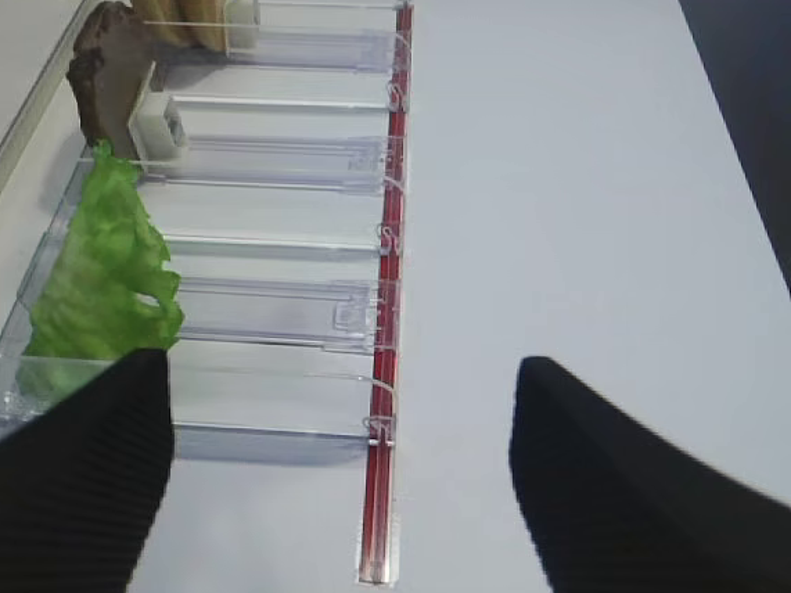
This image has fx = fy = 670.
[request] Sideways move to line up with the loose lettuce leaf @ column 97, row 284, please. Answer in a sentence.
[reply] Centering the tool tip on the loose lettuce leaf @ column 97, row 284 calls for a sideways translation of 10.4 centimeters to the left.
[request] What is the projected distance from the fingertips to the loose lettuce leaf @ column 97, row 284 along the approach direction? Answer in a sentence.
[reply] Ignoring sideways offset, the loose lettuce leaf @ column 97, row 284 is ahead of the fingertips along the tool axis by 15.4 centimeters.
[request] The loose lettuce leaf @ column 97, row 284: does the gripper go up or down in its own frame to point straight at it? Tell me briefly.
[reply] Go down.
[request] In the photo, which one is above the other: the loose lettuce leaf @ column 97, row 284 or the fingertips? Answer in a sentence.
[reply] In the photo, the loose lettuce leaf @ column 97, row 284 is above the fingertips.
